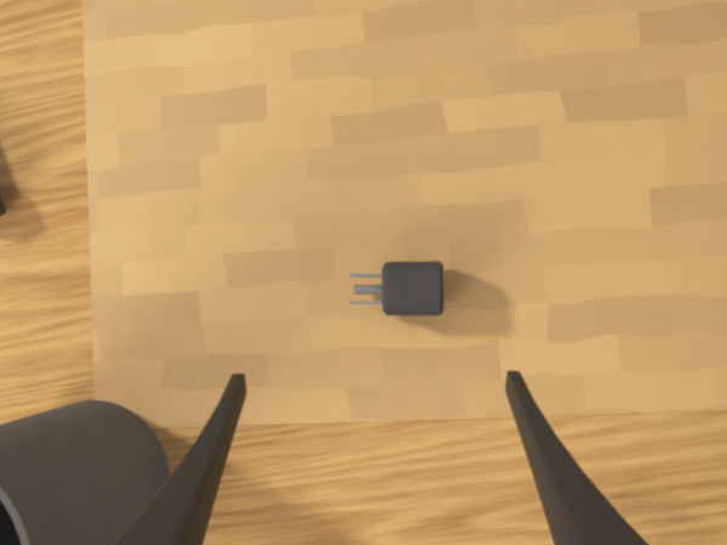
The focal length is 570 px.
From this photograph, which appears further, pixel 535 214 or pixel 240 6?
pixel 240 6

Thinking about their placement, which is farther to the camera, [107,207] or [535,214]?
[107,207]

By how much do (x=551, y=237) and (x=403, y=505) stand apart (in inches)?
5.93

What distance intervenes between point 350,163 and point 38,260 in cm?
18.0

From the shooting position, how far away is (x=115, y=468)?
258 millimetres

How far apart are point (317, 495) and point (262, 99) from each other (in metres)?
0.21

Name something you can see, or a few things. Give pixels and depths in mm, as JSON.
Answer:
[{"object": "plug", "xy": [406, 288], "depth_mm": 256}, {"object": "mug", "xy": [65, 482], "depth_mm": 228}]

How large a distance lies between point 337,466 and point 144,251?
0.499 feet

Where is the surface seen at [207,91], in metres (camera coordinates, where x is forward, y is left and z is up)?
(0.305, 0.083, 0.096)

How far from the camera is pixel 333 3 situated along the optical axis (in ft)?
0.98

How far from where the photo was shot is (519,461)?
27.6 cm

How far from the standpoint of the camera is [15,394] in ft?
1.03

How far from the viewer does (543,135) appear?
28.0 cm

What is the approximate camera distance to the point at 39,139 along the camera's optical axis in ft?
1.04

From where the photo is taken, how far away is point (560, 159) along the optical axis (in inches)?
10.97

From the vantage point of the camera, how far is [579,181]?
0.909 ft

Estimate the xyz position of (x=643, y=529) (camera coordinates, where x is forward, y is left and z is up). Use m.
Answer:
(0.267, -0.132, -0.121)
